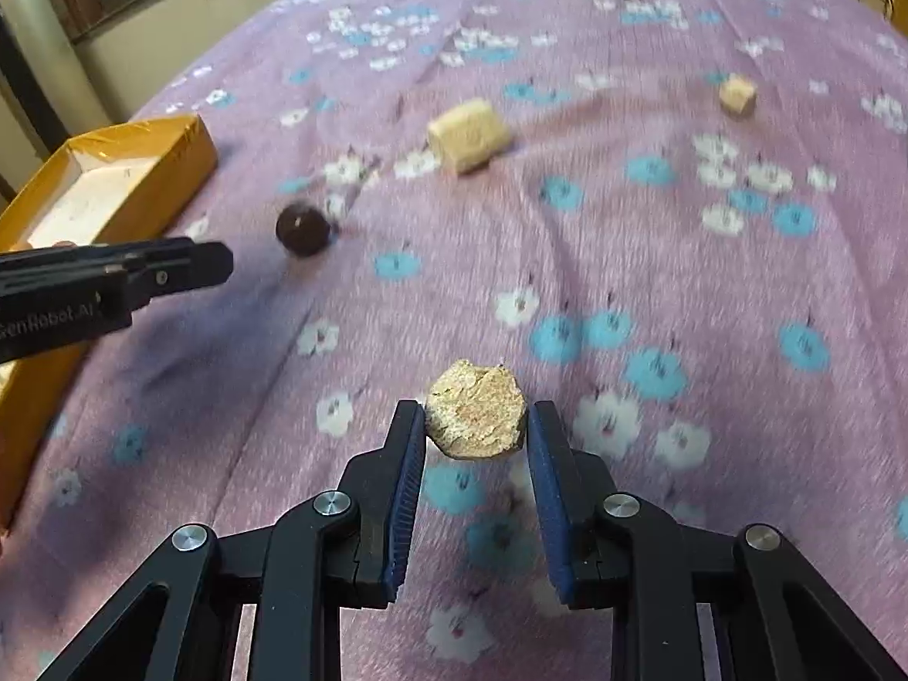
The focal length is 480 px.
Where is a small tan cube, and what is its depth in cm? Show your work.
Location: (467, 133)
Edge pixels: (439, 155), (497, 114)
Size in the image = √((497 - 439)² + (155 - 114)²) = 71 px
Real size ≈ 3.6 cm
Depth = focal length × real size / size in the image = 480 × 3.6 / 71 = 24.3 cm
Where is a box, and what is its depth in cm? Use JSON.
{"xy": [116, 185], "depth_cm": 32.5}
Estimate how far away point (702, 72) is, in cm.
28.1
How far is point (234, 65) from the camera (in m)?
0.450
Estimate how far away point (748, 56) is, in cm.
29.4
